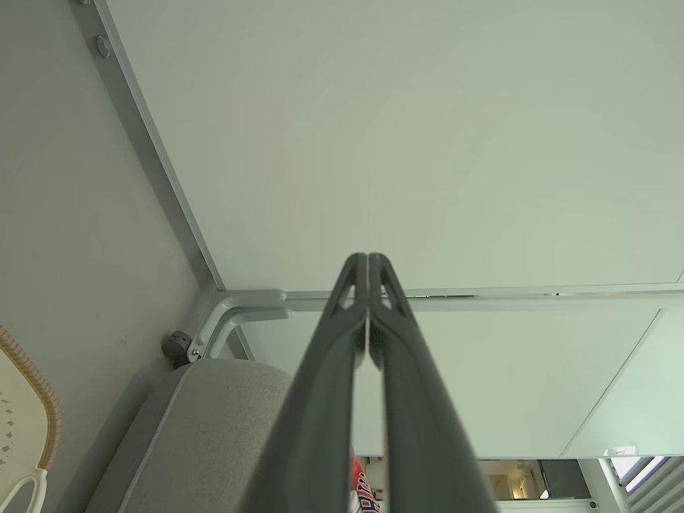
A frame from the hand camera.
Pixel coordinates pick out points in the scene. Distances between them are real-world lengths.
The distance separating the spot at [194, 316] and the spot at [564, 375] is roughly 103.7 centimetres.
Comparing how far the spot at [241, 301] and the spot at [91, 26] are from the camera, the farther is the spot at [241, 301].
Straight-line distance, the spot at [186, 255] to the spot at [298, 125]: 45.0 centimetres.
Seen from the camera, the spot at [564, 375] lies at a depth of 98.9 centimetres.
